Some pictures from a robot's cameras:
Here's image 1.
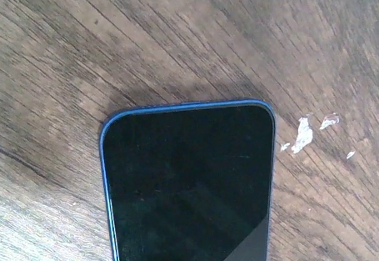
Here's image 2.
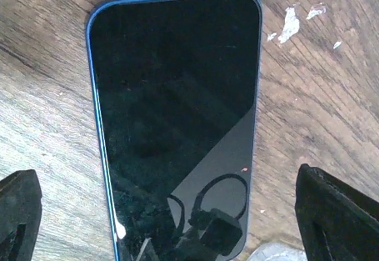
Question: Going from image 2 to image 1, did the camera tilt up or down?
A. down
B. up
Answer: B.

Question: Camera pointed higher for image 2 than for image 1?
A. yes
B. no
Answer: B.

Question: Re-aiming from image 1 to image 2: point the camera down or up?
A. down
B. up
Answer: A.

